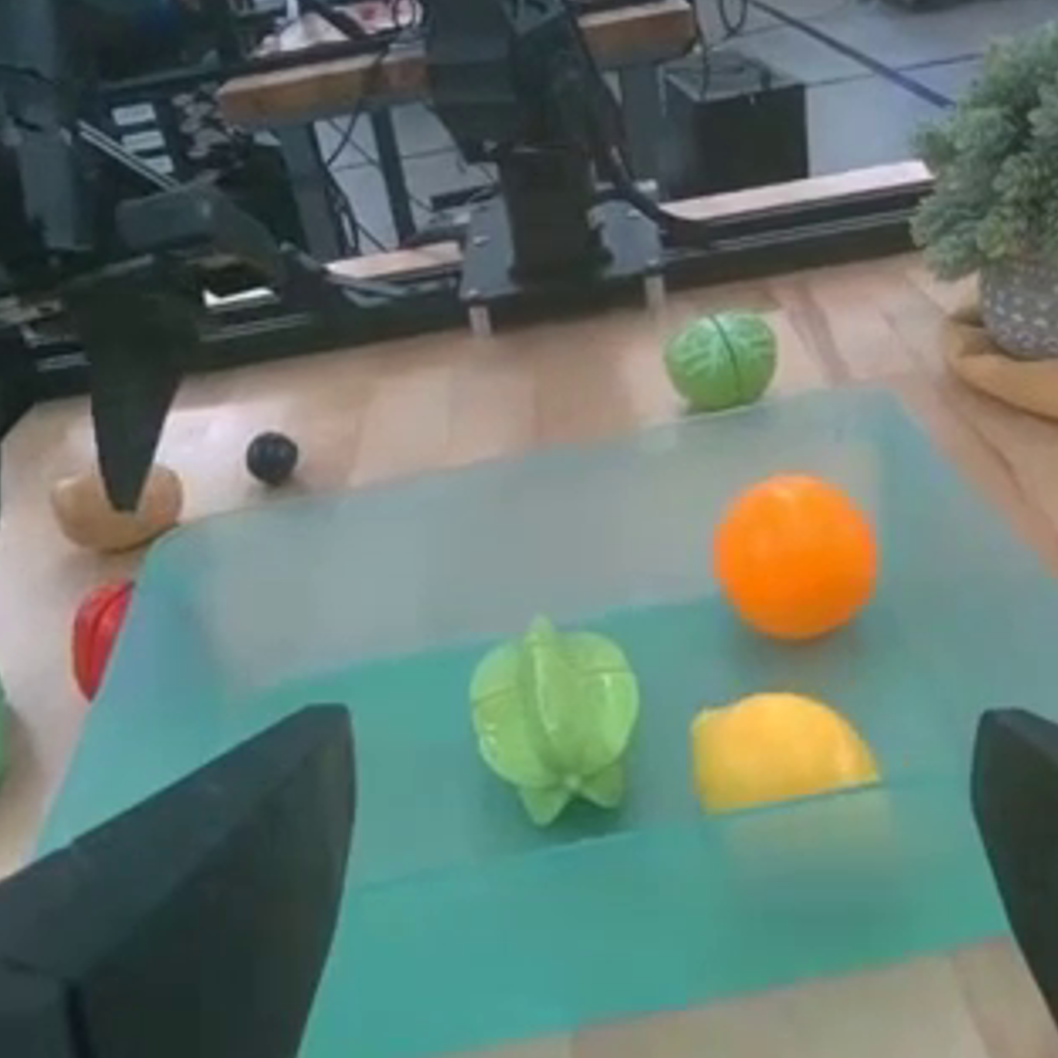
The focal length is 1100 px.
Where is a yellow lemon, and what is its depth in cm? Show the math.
Position in the image: (775, 748)
Endpoints: (694, 764), (852, 730)
Size in pixels = √((852 − 694)² + (764 − 730)²) = 162 px
Actual size ≈ 4.5 cm
Distance from the camera = focal length × actual size / size in pixels = 1100 × 4.5 / 162 = 30.6 cm
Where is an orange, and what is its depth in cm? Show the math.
Position in the image: (792, 539)
Endpoints: (751, 491), (840, 623)
Size in pixels = √((840 − 751)² + (623 − 491)²) = 159 px
Actual size ≈ 5.1 cm
Distance from the camera = focal length × actual size / size in pixels = 1100 × 5.1 / 159 = 35.3 cm
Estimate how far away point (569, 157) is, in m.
0.623
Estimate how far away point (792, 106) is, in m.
2.319
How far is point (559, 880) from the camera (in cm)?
22.8
